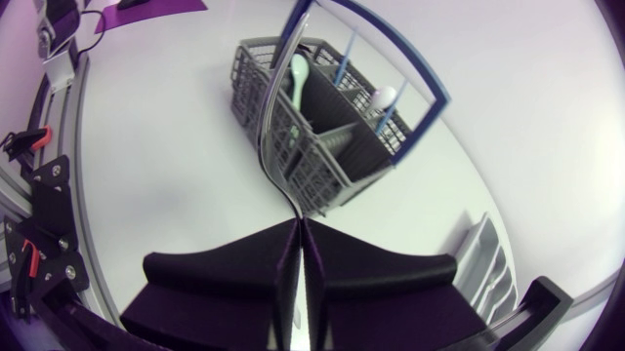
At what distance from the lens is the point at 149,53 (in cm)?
32.9

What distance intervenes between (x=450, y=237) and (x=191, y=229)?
1.494 ft

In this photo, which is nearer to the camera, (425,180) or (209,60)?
(209,60)

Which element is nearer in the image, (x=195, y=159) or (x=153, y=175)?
(x=153, y=175)

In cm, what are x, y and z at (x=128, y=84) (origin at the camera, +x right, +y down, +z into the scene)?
(-30.4, -13.9, 27.7)

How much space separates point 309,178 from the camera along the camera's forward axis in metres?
0.228

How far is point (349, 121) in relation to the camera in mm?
256

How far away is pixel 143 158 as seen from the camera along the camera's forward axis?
23.6 centimetres

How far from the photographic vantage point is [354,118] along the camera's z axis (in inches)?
9.76

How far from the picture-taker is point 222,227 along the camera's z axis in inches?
9.29

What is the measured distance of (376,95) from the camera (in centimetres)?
27.8

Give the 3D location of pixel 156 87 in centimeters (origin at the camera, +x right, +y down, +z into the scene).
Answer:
(-24.7, -13.0, 29.8)

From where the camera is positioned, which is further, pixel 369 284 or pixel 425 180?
pixel 425 180

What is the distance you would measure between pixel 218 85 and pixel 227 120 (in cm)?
8.3

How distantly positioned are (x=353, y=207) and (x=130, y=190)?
305 mm

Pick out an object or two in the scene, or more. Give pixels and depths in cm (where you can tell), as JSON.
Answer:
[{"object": "fork", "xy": [264, 136]}, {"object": "basket", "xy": [256, 71], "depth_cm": 24.0}]

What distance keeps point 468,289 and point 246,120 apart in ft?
1.613

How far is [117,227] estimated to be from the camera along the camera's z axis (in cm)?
18.2
